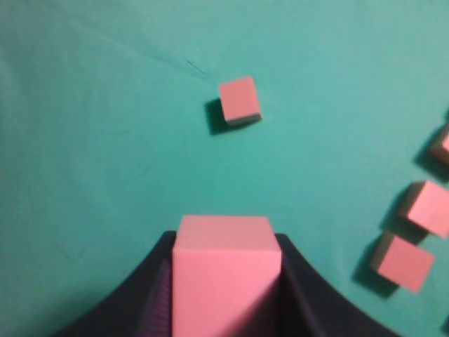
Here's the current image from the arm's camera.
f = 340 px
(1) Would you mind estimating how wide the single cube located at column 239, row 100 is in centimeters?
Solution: About 3.0 centimetres.
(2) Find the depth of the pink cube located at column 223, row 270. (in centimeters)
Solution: Maybe 9.7 centimetres.
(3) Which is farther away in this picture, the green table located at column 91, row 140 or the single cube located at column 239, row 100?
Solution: The green table is deeper.
